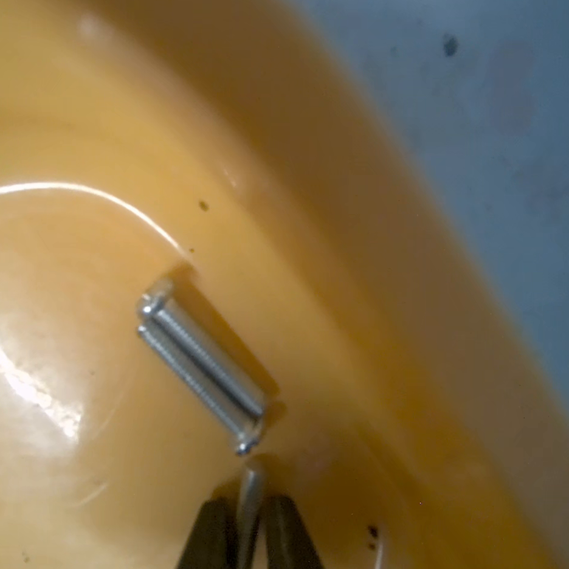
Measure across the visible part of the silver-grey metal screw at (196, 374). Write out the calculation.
True size ≈ 3.2 cm
Edge pixels: (157, 327), (254, 444)
Size in the image = √((254 − 157)² + (444 − 327)²) = 152 px
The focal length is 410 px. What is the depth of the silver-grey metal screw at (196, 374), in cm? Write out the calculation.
Distance from the camera = focal length × true size / size in the image = 410 × 3.2 / 152 = 8.6 cm
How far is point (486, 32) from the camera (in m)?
0.082
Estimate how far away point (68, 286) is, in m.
0.080
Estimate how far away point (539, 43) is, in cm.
8.3
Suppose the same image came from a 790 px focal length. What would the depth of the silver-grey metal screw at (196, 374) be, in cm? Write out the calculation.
Distance from the camera = focal length × true size / size in the image = 790 × 3.2 / 152 = 16.6 cm
